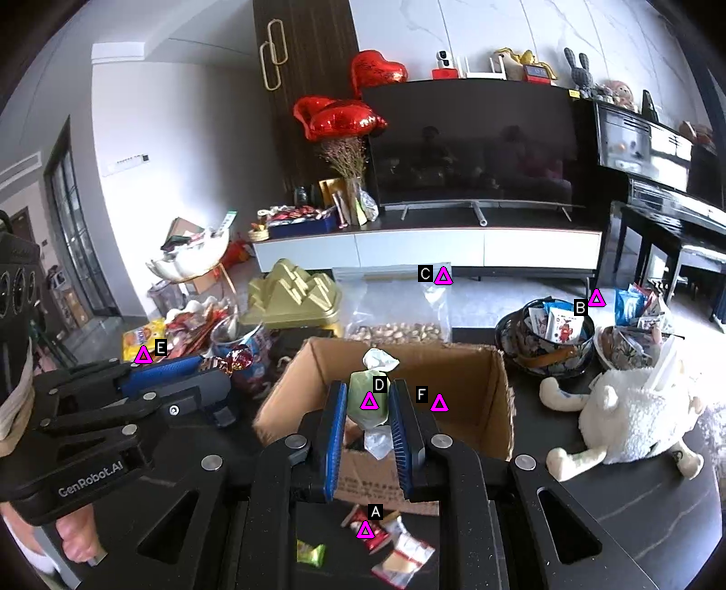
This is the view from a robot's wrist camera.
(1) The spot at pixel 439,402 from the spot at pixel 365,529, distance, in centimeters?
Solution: 18.6 centimetres
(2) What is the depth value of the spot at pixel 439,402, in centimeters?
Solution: 34.3 centimetres
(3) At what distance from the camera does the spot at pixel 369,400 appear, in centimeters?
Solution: 12.2 centimetres
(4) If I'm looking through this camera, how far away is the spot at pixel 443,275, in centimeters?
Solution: 43.0 centimetres
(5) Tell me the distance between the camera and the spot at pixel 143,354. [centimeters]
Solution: 44.7 centimetres
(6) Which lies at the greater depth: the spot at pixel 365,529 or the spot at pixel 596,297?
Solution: The spot at pixel 596,297
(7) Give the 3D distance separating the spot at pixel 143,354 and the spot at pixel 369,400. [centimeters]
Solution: 57.8 centimetres
